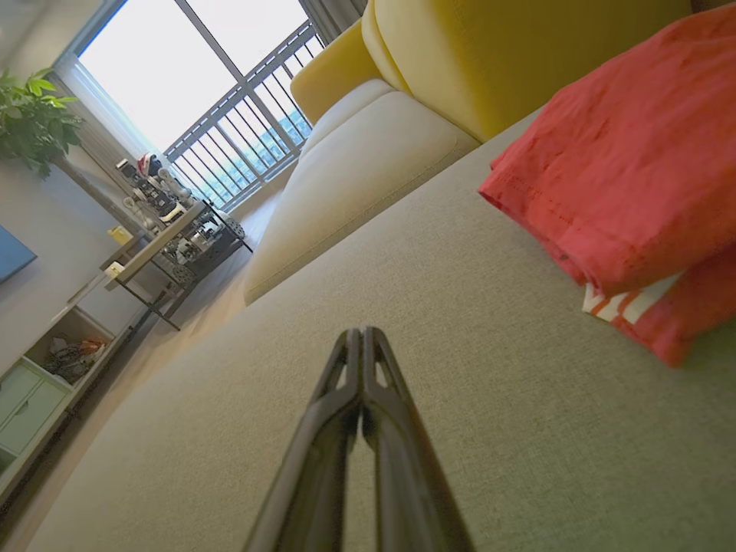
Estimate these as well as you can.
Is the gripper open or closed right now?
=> The gripper is closed, with its two fingertips together.
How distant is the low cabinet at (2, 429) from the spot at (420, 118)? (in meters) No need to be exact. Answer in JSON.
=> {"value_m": 2.3}
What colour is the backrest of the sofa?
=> The sofa's backrest is yellow.
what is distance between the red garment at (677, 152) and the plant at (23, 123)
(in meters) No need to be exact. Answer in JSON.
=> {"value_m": 3.9}
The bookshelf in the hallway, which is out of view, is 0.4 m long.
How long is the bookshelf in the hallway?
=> The bookshelf in the hallway is 0.4 m long.
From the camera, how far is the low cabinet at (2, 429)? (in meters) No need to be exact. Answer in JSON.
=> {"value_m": 1.6}
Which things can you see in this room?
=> I can see a sofa, a folded garment, a leafy plant, a low cabinet, a small table, a window with a railing beyond it, and some machinery near the window.
